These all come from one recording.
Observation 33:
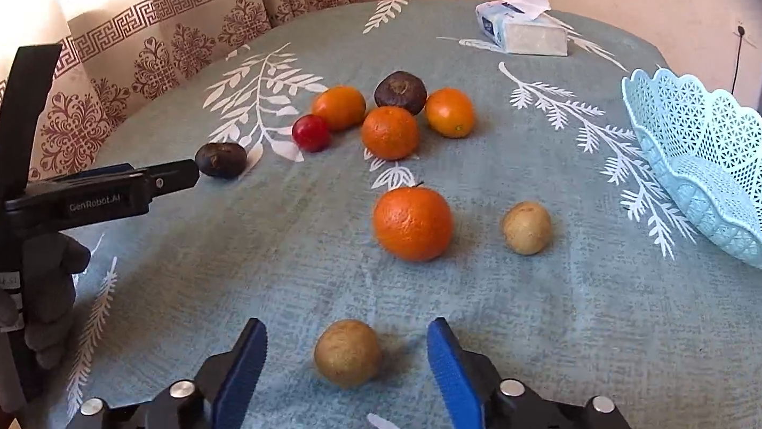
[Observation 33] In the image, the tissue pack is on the right.
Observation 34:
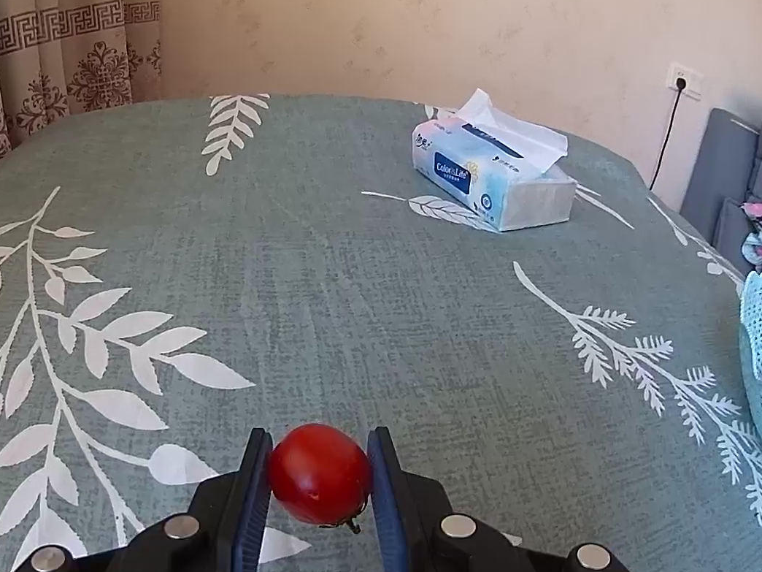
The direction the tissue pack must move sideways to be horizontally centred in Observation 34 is left.
